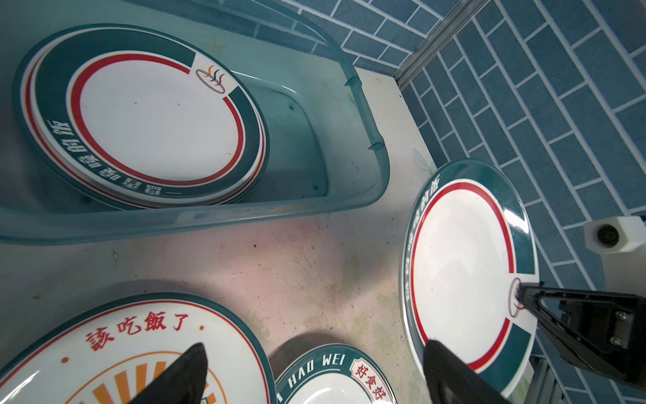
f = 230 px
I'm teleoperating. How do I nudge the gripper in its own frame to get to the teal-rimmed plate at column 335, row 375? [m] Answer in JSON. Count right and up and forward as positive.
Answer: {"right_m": 0.021, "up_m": -0.165, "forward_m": 0.084}
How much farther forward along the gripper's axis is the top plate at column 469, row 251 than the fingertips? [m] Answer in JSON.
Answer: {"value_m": 0.099}
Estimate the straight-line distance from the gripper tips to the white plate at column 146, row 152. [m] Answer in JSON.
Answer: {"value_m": 0.221}
